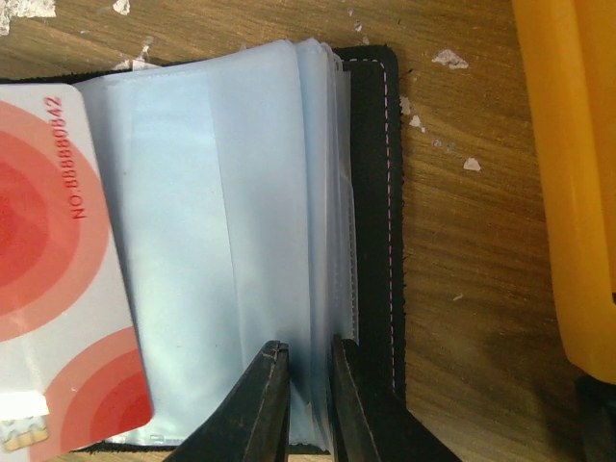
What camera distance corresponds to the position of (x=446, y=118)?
0.311ft

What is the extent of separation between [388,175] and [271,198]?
0.030m

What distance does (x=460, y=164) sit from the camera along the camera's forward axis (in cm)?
9.5

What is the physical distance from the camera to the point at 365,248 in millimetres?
96

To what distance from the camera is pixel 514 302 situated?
0.097m

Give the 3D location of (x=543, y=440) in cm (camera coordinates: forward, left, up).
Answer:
(10.0, -6.3, -5.6)

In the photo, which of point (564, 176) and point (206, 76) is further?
point (206, 76)

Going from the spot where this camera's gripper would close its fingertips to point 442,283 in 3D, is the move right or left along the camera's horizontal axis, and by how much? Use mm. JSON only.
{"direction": "right", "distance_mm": 34}

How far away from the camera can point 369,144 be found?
9.3 centimetres

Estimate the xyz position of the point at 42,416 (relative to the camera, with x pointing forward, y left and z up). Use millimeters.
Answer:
(91, 65, -45)

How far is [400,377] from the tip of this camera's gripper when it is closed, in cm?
2.5

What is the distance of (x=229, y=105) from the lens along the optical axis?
0.085 m

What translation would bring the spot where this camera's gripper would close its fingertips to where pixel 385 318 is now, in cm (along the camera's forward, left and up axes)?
(0.2, -1.9, 1.1)

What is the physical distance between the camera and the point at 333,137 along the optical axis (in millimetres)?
86

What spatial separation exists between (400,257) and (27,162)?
94mm

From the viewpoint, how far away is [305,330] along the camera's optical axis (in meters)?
0.089

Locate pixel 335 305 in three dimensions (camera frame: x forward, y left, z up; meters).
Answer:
(0.092, -0.006, -0.018)

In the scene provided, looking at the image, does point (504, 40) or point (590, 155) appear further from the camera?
point (504, 40)

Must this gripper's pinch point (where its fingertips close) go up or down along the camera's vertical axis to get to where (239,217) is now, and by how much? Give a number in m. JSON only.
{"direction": "up", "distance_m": 0.037}

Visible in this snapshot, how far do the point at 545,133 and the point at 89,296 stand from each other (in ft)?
0.340

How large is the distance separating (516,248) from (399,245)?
0.030 metres

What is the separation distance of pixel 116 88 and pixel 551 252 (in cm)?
10.1

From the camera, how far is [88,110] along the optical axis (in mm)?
91

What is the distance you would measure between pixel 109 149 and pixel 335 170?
0.055 metres
